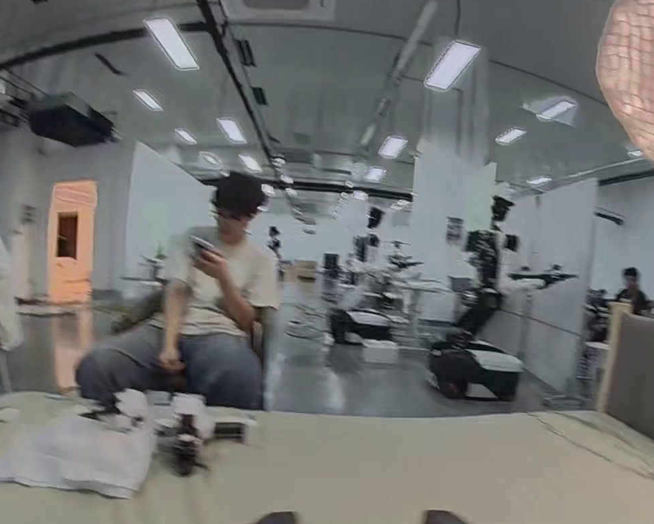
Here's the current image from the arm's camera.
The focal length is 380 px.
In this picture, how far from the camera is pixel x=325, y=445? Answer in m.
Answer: about 0.783 metres
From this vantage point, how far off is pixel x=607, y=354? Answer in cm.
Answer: about 105.0 centimetres
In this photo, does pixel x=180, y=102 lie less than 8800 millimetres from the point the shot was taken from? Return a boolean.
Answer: true
